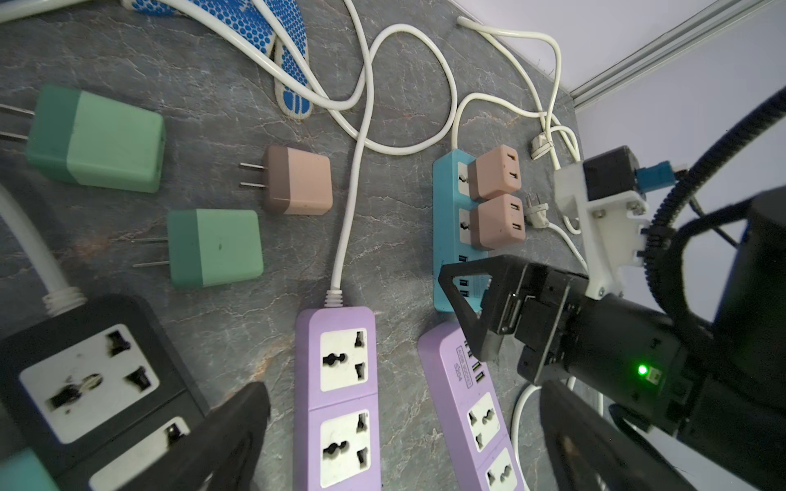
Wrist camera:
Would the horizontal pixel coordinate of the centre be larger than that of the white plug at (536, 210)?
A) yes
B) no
B)
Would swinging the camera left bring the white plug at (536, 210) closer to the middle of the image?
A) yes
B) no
B)
